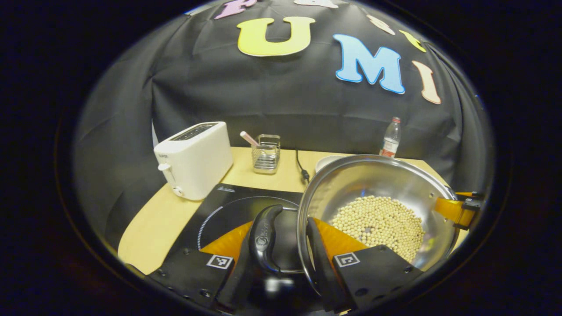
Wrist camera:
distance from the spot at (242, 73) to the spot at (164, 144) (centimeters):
41.5
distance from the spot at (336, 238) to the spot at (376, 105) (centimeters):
60.6
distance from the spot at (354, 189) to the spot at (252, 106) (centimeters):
49.6
